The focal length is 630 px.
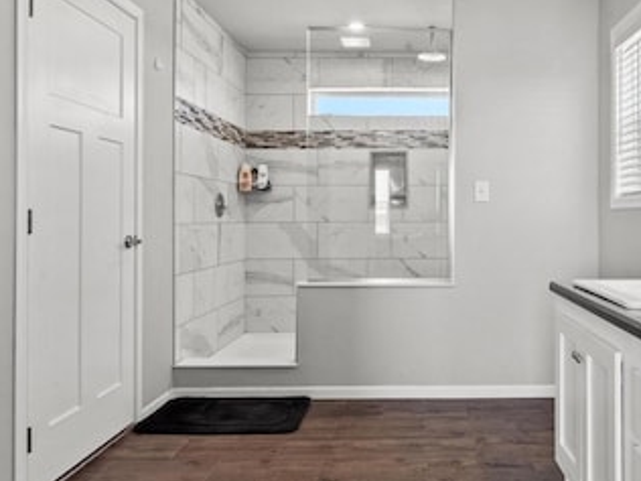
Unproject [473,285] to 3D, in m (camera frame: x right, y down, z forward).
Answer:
(0.94, 0.27, 3.73)

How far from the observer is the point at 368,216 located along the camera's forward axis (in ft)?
13.2

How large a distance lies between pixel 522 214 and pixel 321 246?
131cm

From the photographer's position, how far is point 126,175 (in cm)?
329

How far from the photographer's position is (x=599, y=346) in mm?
1793

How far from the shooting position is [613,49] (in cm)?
336

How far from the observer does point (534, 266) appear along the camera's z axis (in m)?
3.68

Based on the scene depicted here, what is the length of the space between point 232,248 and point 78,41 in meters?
2.34

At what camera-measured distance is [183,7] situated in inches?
160

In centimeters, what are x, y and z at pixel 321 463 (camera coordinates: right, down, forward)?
(2, 100, 281)

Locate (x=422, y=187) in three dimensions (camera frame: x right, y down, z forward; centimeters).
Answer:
(66, -33, 394)

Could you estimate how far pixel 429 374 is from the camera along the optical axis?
378cm

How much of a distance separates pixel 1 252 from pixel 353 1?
2.59m

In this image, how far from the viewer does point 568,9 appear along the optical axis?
3.67 m

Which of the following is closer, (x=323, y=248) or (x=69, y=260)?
(x=69, y=260)

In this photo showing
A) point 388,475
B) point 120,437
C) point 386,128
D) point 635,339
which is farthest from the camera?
point 386,128

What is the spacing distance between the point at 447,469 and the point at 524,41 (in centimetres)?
253

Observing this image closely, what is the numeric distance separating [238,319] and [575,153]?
9.42 ft

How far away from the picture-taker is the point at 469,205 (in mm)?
3728

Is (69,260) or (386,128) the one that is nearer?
(69,260)

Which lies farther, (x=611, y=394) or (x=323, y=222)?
(x=323, y=222)

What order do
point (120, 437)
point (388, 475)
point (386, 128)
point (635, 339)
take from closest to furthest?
1. point (635, 339)
2. point (388, 475)
3. point (120, 437)
4. point (386, 128)

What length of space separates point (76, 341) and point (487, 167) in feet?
7.80
